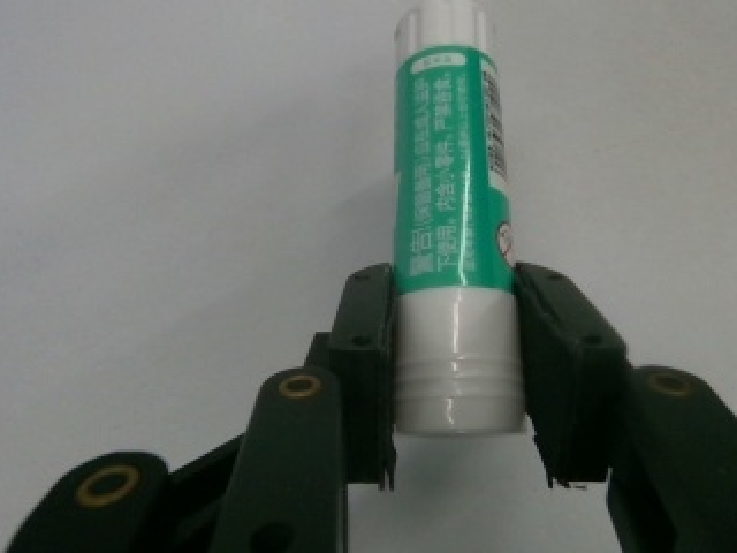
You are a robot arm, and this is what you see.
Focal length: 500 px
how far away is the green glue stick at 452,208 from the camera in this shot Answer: 8 centimeters
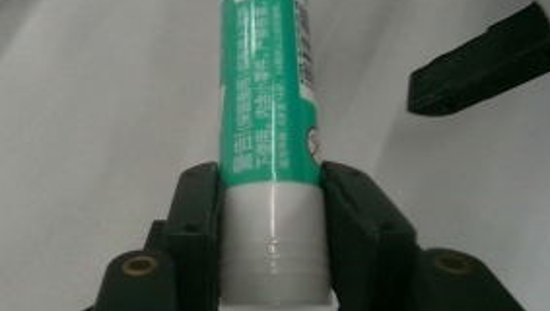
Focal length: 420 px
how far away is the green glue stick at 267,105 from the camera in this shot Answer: 9 centimeters
